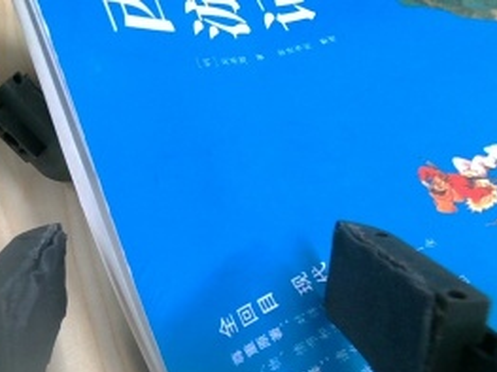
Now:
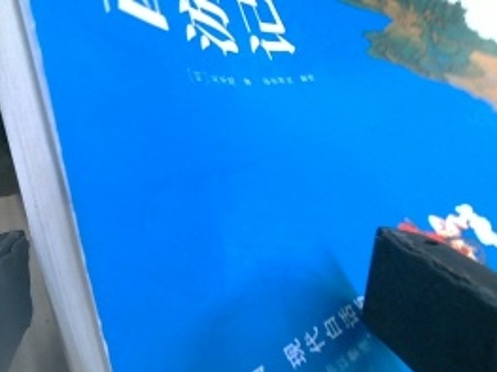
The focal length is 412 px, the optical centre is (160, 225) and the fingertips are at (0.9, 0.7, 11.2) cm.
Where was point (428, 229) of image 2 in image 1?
[451, 171]
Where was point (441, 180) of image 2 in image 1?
[474, 124]
